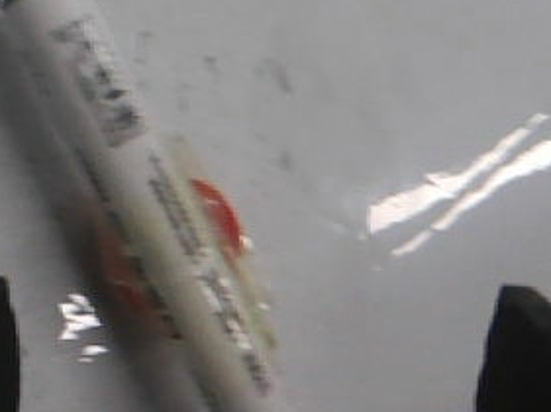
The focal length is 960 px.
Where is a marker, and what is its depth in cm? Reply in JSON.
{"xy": [79, 75], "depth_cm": 17.9}
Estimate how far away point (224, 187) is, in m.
0.217
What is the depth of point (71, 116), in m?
0.179
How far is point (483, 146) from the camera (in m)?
0.254
